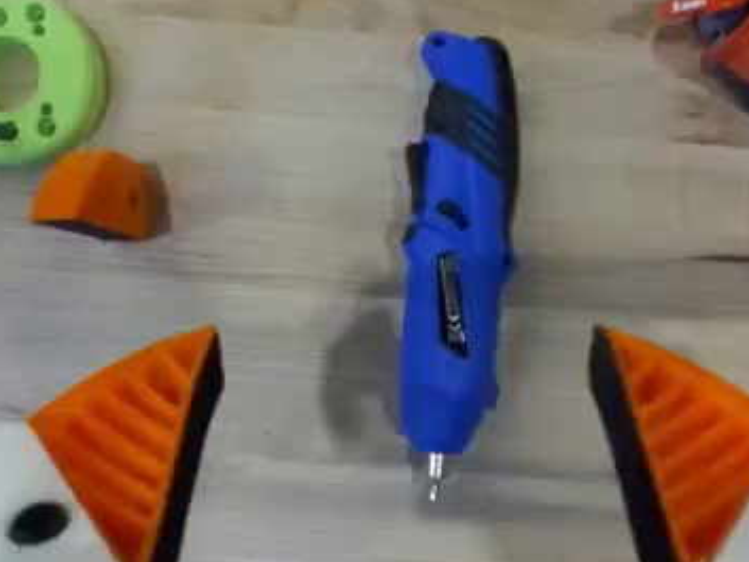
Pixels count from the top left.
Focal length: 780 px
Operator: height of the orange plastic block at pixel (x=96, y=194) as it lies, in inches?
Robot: 3.5
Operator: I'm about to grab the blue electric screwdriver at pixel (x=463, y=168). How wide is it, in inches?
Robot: 2.0
